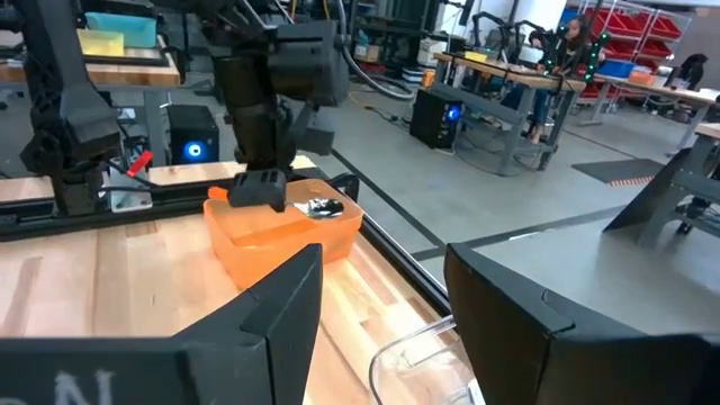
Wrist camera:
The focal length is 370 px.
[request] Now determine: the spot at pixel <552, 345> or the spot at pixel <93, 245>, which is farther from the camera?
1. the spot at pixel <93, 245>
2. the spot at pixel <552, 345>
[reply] 1
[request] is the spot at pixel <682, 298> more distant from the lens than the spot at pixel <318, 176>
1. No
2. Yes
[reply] 2
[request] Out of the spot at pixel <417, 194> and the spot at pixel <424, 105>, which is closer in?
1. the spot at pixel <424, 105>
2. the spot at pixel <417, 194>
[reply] 2
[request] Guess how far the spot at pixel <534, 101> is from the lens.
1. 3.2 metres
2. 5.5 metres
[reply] 1
